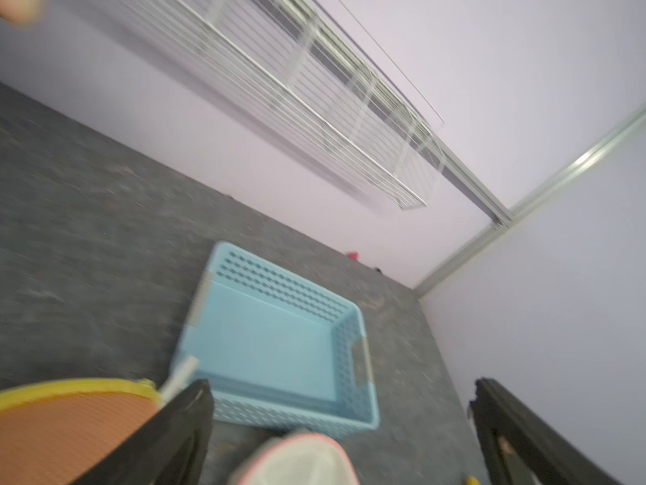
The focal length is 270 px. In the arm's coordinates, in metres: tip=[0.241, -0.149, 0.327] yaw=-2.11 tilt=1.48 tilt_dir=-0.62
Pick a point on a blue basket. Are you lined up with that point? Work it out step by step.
Blue basket: at (273, 336)
Spot straight below the gripper: below the image
Error right in the image ≈ 0.102 m
Error up in the image ≈ 0.256 m
Image right, in the arm's axes = (cos(yaw), sin(yaw)) = (cos(-2.11), sin(-2.11)) = (-0.513, -0.858)
Image up, in the arm's axes = (-sin(yaw), cos(yaw)) = (0.858, -0.513)
Move = error right × image right + error up × image up = 0.102 × (-0.513, -0.858) + 0.256 × (0.858, -0.513) = (0.167, -0.219) m
New position = tip + move = (0.241, -0.149) + (0.167, -0.219) = (0.408, -0.368) m
Distance to move = √(0.167² + (-0.219)²) = 0.275 m
Lined up (within 0.02 m)? 0.275 ≥ 0.02, so no
